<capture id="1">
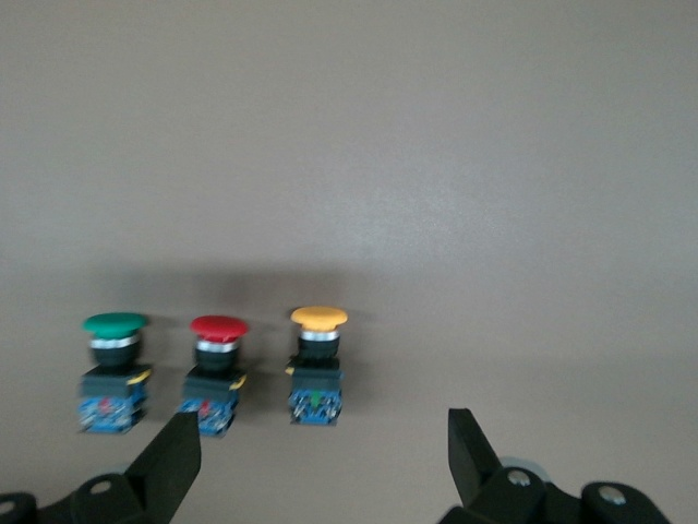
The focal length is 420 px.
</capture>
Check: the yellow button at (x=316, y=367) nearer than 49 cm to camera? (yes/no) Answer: Yes.
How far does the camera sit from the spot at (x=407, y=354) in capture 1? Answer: About 32.0 cm.
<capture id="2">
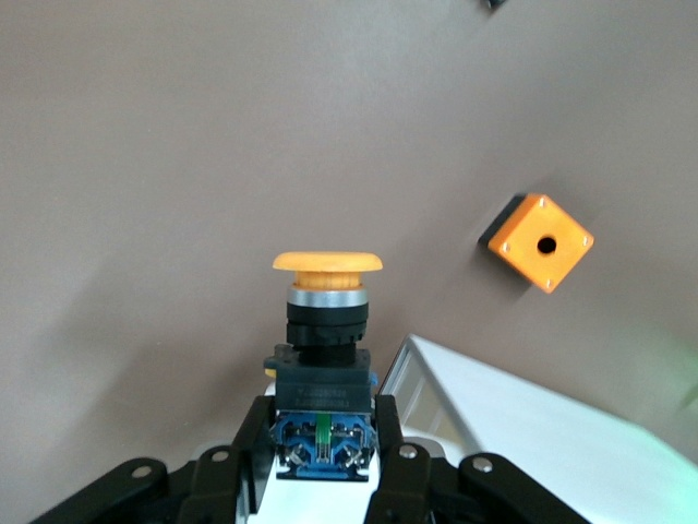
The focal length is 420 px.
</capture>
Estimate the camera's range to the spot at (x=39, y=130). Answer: About 44.4 cm.
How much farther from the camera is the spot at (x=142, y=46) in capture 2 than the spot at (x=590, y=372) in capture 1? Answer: 10.9 cm.
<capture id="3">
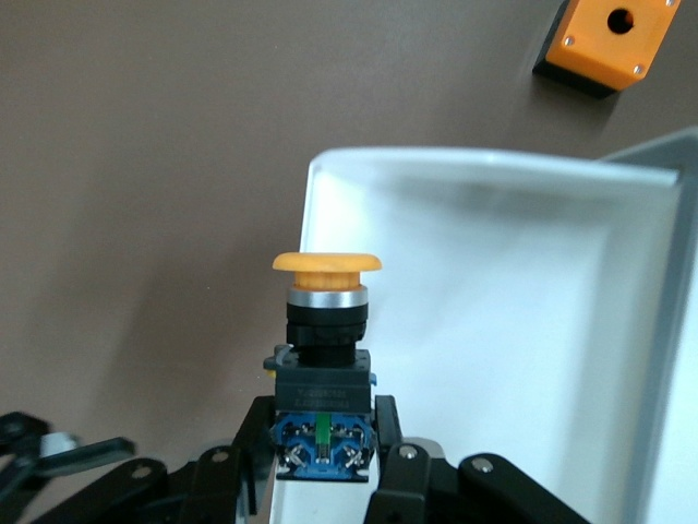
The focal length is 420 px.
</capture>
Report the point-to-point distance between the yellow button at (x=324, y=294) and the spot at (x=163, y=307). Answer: About 37.0 cm.
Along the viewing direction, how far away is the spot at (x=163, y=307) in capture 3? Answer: About 45.6 cm.
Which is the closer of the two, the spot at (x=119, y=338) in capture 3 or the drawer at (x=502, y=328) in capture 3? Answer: The drawer at (x=502, y=328) in capture 3.
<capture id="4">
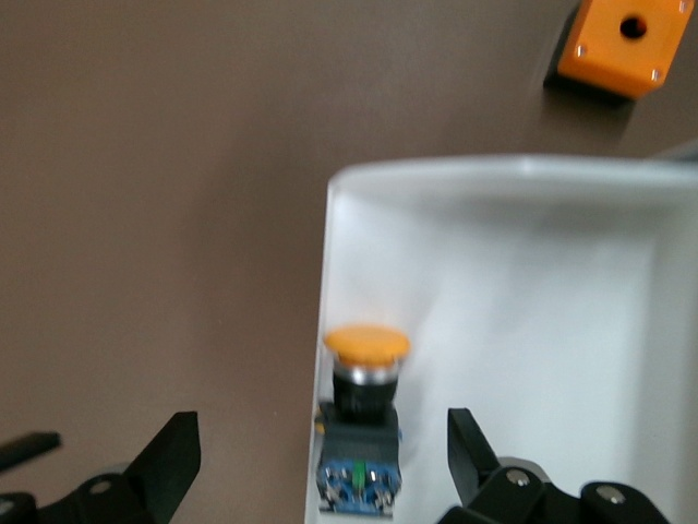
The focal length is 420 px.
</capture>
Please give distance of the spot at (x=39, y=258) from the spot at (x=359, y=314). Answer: About 38.9 cm.
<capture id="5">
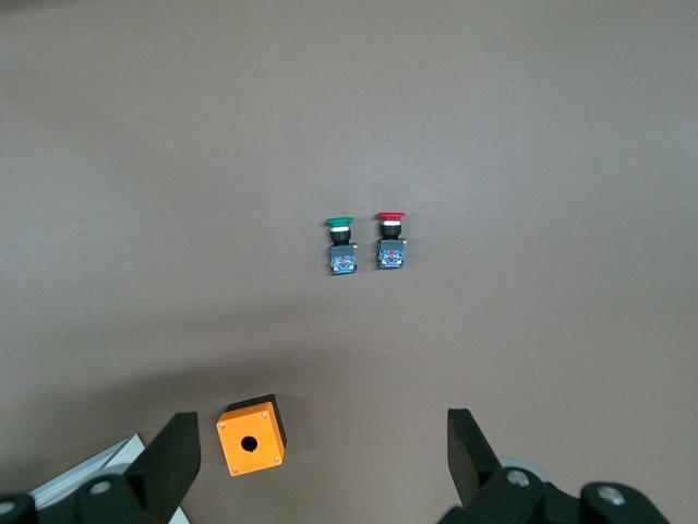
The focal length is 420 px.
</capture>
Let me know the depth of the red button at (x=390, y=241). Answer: About 58.7 cm.
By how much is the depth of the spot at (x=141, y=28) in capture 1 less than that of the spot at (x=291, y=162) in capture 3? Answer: 13.4 cm.
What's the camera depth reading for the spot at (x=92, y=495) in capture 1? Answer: About 10.0 cm.
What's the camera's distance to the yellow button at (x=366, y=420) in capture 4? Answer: About 23.4 cm.
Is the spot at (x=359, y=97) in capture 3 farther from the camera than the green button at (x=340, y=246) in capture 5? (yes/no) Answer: No.
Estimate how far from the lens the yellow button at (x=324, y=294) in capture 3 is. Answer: About 14.4 cm.
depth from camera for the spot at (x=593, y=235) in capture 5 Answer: About 62.0 cm.
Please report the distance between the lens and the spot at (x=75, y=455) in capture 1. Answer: About 31.4 cm.
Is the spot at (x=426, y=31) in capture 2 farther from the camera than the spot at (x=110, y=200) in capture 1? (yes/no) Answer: Yes.
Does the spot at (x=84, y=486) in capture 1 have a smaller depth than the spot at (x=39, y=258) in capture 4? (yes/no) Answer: Yes.
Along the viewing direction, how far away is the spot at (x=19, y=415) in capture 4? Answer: About 44.9 cm.
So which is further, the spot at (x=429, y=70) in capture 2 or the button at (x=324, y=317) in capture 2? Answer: The spot at (x=429, y=70) in capture 2.
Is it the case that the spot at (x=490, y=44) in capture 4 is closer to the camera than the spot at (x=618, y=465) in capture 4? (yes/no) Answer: No.
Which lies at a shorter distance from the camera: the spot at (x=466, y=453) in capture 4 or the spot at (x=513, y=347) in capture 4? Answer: The spot at (x=466, y=453) in capture 4.
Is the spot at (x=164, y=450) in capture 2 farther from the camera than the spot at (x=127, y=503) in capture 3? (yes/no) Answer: Yes.
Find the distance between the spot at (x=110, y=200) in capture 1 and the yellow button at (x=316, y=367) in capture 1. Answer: About 19.4 cm.
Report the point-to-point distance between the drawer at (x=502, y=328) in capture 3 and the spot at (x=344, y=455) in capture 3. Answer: About 16.5 cm.
